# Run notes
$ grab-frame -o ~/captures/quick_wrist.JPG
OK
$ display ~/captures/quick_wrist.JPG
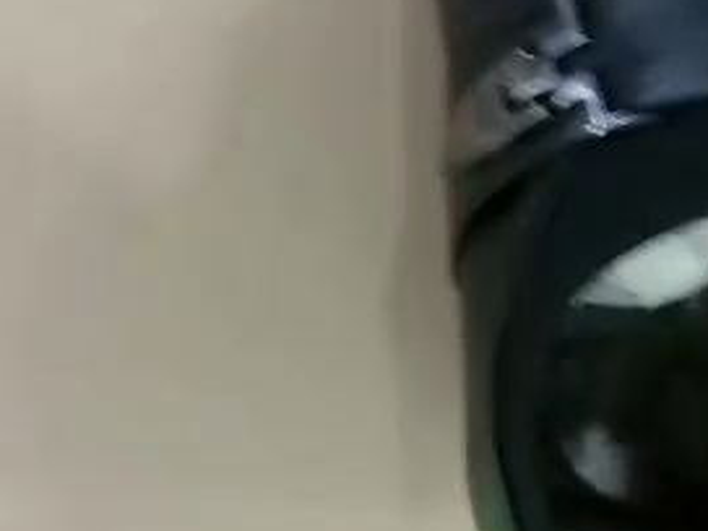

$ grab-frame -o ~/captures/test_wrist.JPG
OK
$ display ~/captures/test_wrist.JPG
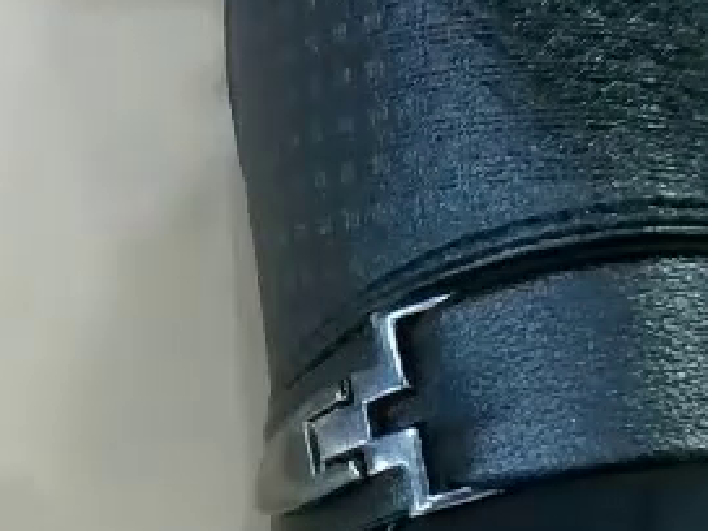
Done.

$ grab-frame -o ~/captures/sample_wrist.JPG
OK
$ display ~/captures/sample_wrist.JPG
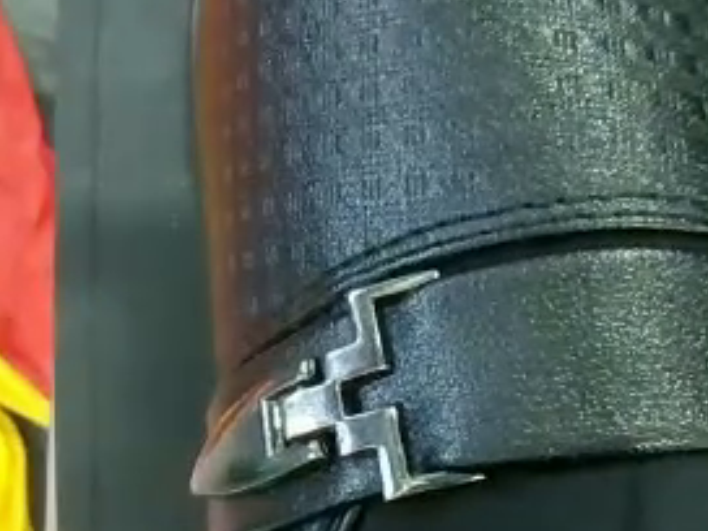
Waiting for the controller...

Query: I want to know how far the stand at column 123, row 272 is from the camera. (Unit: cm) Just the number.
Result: 22.3
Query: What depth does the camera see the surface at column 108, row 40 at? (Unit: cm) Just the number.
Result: 21.7
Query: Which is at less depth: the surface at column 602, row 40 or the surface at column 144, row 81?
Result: surface at column 602, row 40
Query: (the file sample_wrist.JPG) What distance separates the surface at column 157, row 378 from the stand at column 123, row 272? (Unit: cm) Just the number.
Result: 2.8
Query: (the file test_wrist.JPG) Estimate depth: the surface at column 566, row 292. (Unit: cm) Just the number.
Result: 9.9
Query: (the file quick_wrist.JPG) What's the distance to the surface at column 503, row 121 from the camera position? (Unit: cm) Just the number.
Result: 14.4
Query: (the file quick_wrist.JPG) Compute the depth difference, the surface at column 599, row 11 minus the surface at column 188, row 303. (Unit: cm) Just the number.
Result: -10.0
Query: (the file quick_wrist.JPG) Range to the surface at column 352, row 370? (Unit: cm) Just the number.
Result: 24.1
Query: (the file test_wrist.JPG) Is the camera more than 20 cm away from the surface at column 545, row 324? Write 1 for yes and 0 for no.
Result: 0
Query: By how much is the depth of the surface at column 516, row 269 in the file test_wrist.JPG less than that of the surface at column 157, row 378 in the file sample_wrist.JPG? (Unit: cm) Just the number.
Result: 12.5
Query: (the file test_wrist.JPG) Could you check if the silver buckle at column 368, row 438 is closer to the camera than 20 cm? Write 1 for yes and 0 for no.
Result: 1
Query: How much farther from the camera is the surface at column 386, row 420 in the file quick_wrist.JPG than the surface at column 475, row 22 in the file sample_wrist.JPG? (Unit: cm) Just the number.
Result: 14.6
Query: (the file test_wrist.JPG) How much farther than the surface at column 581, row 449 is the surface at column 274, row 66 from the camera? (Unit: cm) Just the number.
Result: 3.6
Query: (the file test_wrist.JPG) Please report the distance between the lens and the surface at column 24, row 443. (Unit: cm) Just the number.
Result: 18.1
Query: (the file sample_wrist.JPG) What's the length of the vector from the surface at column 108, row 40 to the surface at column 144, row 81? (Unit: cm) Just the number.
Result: 1.4
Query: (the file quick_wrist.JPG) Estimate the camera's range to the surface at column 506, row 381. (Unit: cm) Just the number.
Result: 15.1
